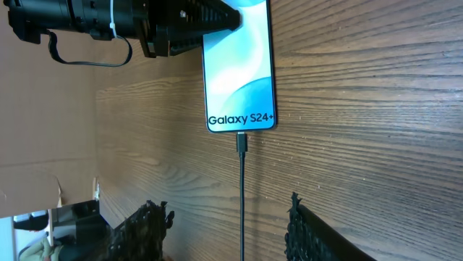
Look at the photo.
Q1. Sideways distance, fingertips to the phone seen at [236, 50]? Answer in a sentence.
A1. It's 0.7 cm to the right.

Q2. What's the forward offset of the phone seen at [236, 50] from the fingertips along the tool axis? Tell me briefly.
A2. 21.2 cm.

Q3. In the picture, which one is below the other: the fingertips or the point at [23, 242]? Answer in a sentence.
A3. The point at [23, 242] appears below the fingertips in the picture.

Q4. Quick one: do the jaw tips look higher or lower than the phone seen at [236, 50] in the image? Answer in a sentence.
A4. The jaw tips are lower in the image.

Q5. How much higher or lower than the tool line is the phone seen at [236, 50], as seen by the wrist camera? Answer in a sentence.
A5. Jog 4.1 cm up.

